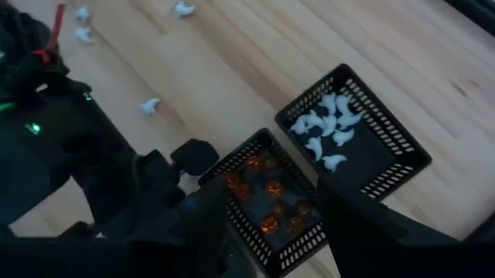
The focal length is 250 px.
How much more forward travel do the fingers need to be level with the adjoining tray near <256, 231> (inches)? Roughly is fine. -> 7
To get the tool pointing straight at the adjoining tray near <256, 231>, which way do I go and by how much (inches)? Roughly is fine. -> 0 to the left, 7 down
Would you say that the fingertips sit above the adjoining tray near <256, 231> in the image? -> yes
